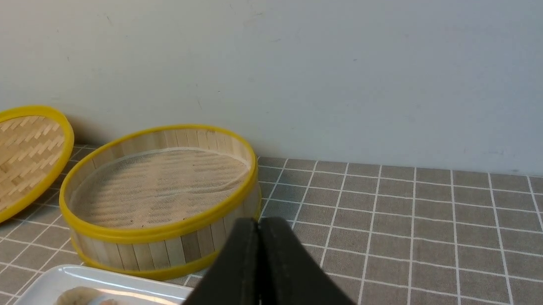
width across the basket at (157, 193) (millimetres) ... 235
